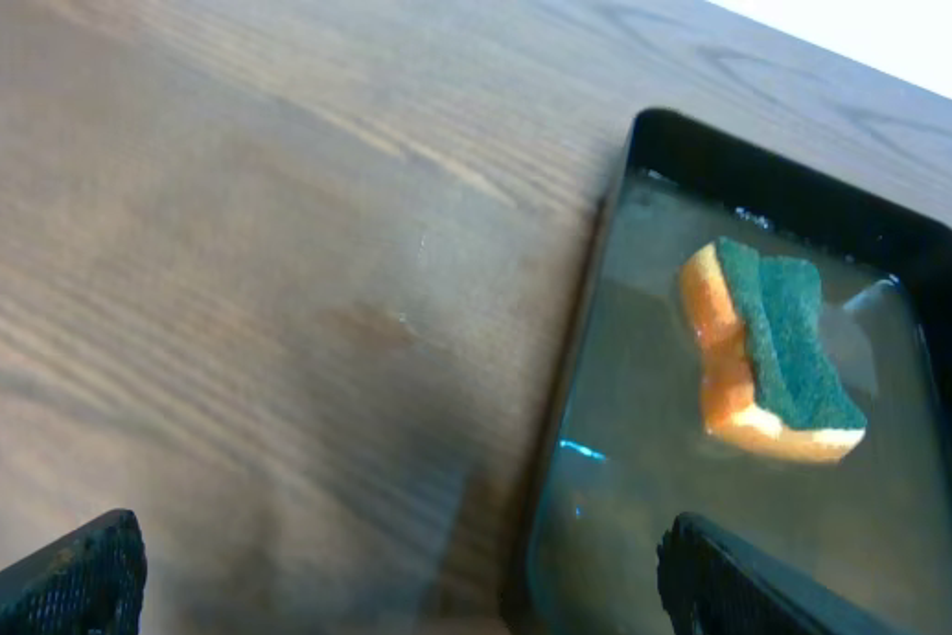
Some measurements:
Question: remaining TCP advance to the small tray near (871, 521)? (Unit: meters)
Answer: 0.107 m

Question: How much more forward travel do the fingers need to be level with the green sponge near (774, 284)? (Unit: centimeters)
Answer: 17.1 cm

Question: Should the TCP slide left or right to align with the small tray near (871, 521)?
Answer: right

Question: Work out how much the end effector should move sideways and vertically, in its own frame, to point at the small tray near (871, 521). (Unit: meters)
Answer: right 0.185 m and down 0.098 m

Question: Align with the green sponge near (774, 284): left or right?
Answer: right

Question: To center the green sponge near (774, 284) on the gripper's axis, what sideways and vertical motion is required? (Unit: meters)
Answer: right 0.161 m and down 0.023 m

